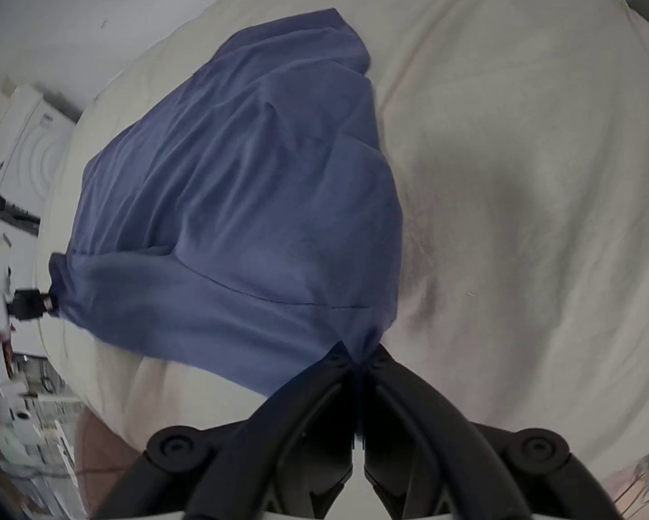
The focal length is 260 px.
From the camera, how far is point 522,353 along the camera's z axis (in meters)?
0.12

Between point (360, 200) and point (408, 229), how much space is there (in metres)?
0.04

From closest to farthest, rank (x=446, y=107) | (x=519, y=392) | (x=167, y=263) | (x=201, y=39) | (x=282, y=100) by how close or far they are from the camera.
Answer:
(x=519, y=392), (x=446, y=107), (x=282, y=100), (x=167, y=263), (x=201, y=39)

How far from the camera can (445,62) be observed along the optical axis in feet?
0.56

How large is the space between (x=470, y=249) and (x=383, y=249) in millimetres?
59

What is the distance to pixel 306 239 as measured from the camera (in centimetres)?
18.1

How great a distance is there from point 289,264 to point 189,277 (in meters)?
0.12

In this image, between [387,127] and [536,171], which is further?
[387,127]

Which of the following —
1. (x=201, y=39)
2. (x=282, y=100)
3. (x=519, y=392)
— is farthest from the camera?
(x=201, y=39)

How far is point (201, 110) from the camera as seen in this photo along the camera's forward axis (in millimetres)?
253

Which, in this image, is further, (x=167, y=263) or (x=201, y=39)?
(x=201, y=39)

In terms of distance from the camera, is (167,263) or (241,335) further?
(167,263)

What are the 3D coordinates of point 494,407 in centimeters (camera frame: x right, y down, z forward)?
(10.6, 10.2, 12.7)

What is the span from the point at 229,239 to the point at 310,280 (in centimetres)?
8.4

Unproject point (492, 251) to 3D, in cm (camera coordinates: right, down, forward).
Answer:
(10.9, -0.3, 14.3)

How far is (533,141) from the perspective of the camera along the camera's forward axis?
13.6 cm

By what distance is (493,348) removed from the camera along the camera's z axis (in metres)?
0.13

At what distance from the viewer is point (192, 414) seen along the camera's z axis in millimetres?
210

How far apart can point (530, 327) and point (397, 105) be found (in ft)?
0.65

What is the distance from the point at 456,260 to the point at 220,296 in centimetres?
18.8

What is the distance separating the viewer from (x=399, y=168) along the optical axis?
0.568ft

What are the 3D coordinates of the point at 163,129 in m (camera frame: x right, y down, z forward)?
(-0.233, -0.172, 0.286)

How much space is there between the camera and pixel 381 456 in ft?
0.26
